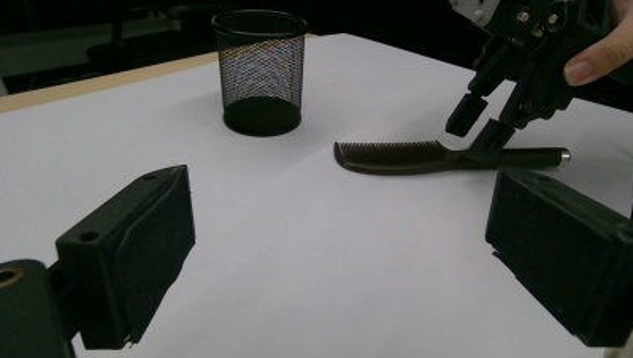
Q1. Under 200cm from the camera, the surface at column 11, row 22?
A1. Yes

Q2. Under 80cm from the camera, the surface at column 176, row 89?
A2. Yes

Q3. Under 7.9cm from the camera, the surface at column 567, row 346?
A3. No

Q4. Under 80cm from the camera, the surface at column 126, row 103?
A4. Yes

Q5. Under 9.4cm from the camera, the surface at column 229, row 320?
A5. No

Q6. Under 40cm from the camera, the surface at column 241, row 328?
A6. Yes

